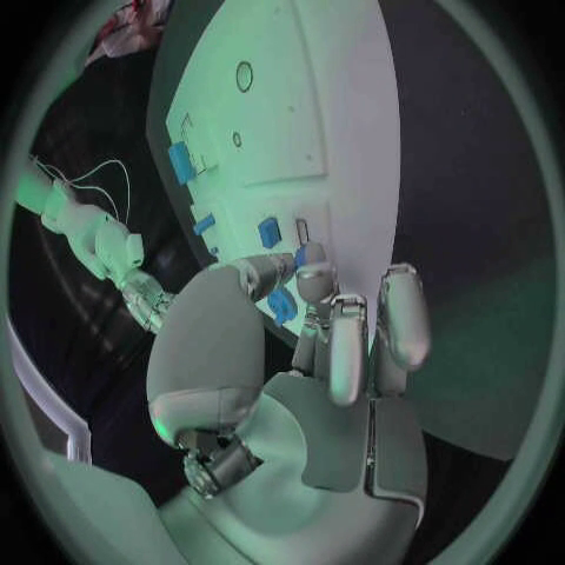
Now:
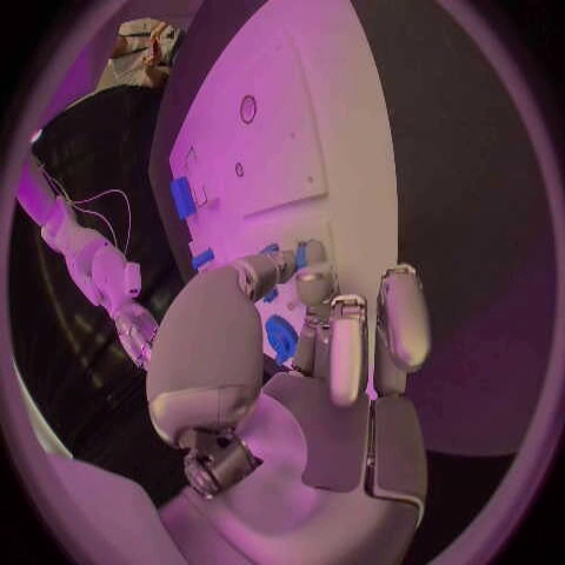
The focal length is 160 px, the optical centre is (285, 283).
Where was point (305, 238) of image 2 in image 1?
[304, 216]
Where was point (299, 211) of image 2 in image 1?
[298, 186]
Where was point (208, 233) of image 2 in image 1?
[209, 198]
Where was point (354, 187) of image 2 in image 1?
[356, 170]
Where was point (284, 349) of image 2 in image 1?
[283, 312]
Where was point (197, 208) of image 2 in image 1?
[196, 174]
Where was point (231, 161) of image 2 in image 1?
[228, 130]
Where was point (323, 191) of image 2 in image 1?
[322, 171]
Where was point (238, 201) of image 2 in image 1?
[237, 171]
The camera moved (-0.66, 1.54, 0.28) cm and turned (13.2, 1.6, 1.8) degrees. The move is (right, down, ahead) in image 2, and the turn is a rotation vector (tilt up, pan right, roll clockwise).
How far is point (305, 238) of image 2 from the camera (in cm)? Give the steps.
Same point in image 1: (304, 216)
Lens distortion: too large to triangulate
Estimated depth ≈ 13.9 cm
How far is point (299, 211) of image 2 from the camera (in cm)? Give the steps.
Same point in image 1: (298, 186)
Lens distortion: too large to triangulate
Estimated depth ≈ 13.5 cm
